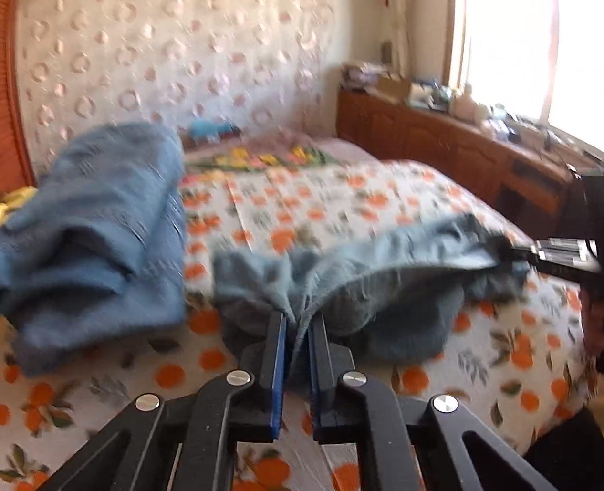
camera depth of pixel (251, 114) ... 1950 mm
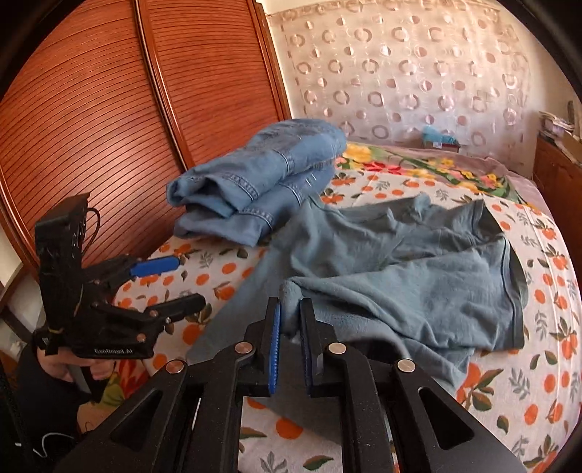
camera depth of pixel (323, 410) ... 134 mm
